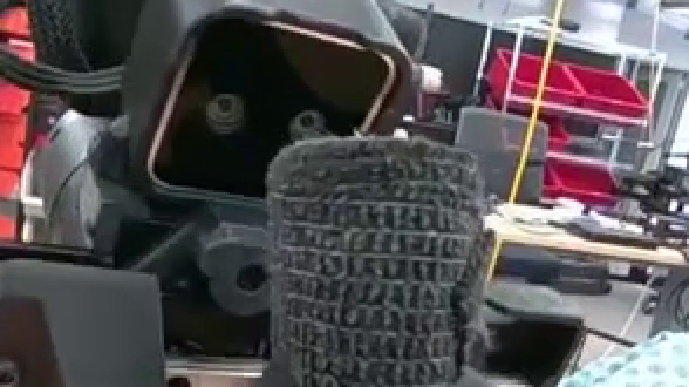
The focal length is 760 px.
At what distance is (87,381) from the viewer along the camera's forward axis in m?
0.12

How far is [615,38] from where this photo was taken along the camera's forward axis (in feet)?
18.20

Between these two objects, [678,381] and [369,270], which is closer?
[369,270]

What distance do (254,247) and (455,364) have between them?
0.255ft

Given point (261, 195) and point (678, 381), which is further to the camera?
point (678, 381)

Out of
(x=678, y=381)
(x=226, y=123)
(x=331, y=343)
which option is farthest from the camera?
(x=678, y=381)

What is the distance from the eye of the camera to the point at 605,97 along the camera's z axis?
5.17 metres

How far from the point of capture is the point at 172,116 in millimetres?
153

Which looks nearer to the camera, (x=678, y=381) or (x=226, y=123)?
(x=226, y=123)

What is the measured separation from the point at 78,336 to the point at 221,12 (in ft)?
0.21

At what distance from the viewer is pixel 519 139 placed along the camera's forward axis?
3463 mm

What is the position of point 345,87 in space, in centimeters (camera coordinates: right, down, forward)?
(0.0, -2.2, 16.1)

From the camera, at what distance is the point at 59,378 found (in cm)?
11.9

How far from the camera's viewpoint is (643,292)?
4840 mm

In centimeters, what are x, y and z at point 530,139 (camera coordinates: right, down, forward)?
(81.1, -23.0, 345.5)

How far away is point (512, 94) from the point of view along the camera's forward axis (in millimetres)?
4964

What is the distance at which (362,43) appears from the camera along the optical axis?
15.6 centimetres

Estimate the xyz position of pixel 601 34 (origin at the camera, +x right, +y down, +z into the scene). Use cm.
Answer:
(177.1, -109.8, 554.8)

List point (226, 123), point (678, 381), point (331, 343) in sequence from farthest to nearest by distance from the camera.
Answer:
point (678, 381)
point (226, 123)
point (331, 343)

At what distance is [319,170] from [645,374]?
440 mm

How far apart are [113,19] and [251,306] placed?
88mm

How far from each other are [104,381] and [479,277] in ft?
0.22

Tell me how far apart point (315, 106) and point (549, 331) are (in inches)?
3.26
